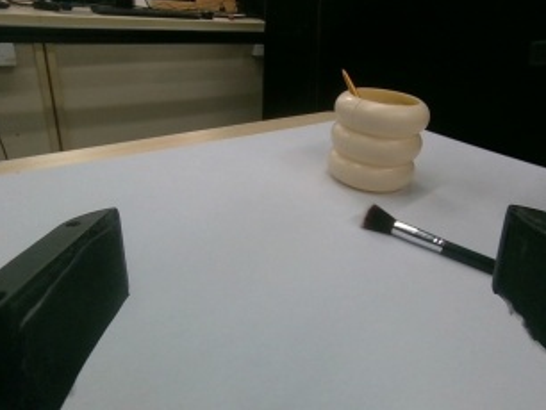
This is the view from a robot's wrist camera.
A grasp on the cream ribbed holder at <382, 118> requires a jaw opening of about 93 mm.
